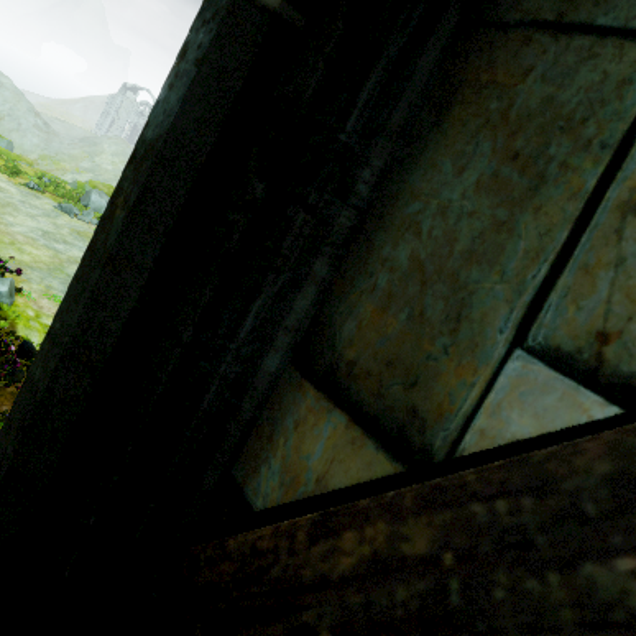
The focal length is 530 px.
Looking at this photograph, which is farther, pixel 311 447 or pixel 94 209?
pixel 94 209

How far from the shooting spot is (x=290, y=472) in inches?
35.3

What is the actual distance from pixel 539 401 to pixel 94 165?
247ft

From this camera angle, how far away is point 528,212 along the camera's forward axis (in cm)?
68

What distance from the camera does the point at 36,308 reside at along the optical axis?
15.5m

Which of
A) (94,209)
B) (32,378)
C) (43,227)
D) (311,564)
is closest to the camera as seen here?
(311,564)

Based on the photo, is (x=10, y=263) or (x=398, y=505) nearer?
(x=398, y=505)

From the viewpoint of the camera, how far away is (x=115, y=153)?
2812 inches

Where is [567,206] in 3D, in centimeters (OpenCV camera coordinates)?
(32, -14, 63)

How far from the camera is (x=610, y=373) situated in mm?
551

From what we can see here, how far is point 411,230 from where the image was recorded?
824 mm

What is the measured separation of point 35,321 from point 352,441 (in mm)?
15786

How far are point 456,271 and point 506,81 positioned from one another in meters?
0.30

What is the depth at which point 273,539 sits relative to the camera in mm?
908

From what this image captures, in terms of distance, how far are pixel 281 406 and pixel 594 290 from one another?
0.57 metres

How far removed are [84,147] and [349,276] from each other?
7877 cm

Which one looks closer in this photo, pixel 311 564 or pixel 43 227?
pixel 311 564

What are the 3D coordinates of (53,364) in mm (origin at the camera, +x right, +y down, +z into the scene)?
(-438, 77, 978)

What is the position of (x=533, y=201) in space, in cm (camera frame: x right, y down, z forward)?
(29, -16, 67)

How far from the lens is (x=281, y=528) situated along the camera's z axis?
903 mm

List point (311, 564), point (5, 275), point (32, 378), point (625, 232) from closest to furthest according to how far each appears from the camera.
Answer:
point (625, 232) → point (311, 564) → point (32, 378) → point (5, 275)

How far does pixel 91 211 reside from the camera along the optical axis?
2664 cm

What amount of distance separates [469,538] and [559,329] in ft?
0.94
